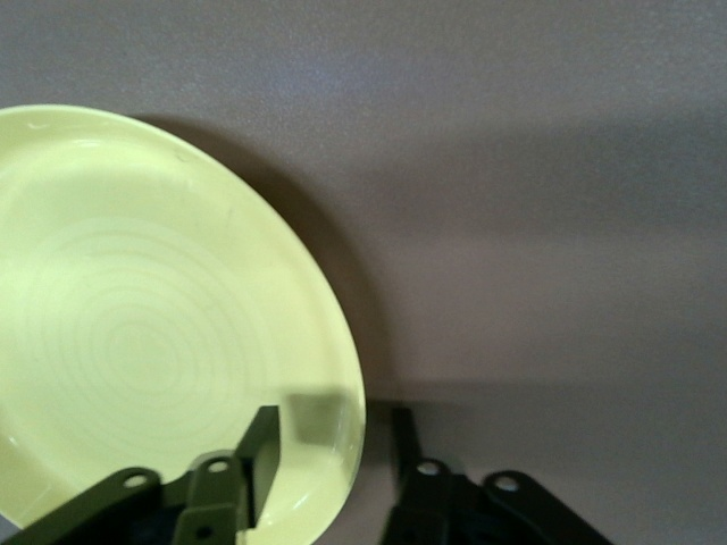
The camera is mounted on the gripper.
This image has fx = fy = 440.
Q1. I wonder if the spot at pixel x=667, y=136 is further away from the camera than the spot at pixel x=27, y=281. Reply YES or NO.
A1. NO.

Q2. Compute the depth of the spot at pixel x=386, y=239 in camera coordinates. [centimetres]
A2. 13.7cm.

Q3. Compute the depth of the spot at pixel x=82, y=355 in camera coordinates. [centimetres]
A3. 16.8cm.

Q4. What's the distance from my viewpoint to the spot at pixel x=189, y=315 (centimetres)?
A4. 15.3cm.

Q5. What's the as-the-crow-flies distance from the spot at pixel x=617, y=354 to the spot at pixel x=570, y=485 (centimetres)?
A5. 5.2cm.

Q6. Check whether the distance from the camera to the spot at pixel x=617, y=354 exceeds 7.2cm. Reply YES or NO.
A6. YES.

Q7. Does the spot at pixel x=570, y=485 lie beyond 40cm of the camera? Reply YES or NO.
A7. NO.

